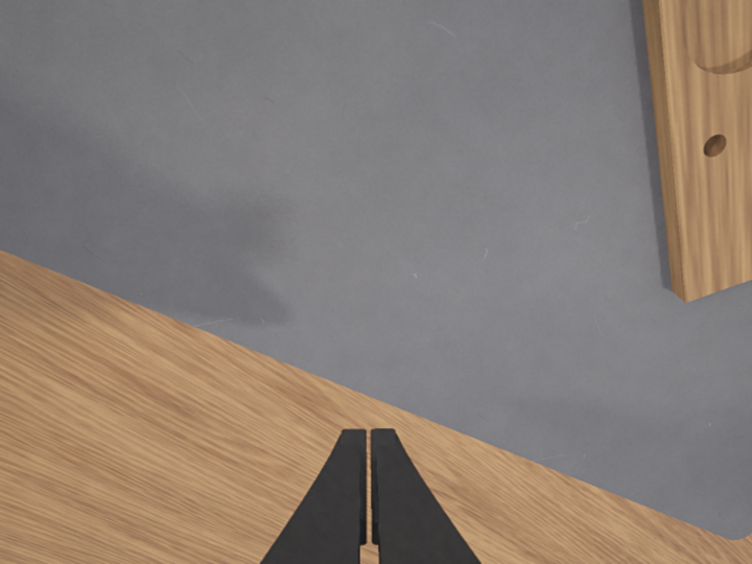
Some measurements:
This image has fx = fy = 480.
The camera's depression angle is 60 degrees.
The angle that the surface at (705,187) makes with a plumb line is 90 degrees.
